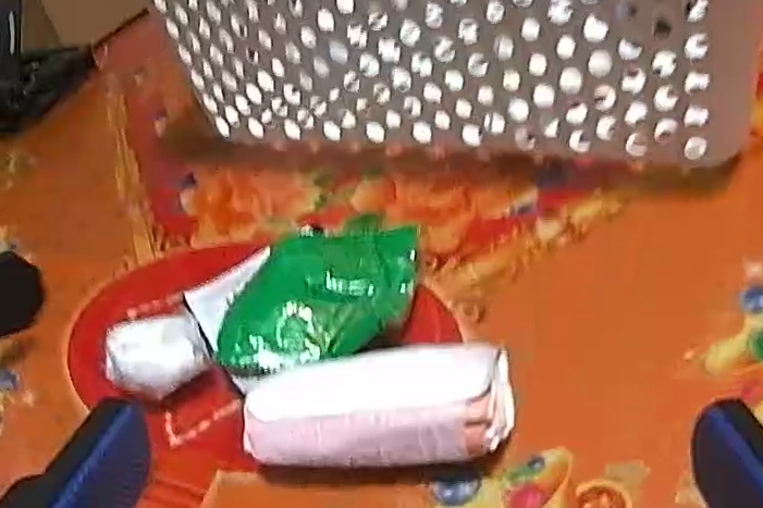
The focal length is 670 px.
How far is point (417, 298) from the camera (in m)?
0.248
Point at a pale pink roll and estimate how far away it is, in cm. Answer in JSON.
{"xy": [381, 404], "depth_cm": 17.9}
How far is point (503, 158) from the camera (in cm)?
30.4
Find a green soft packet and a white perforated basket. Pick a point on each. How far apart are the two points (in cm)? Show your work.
Green soft packet: pixel (325, 302), depth ~ 23.5 cm
White perforated basket: pixel (483, 10), depth ~ 23.0 cm
Difference across the image ~ 11.8 cm
Depth difference = 23.5 - 23.0 = 0.5 cm
Straight-line distance = sqrt(difference across the image**2 + depth difference**2) = sqrt(11.8**2 + 0.5**2) = 11.8 cm
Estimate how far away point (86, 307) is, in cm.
28.7
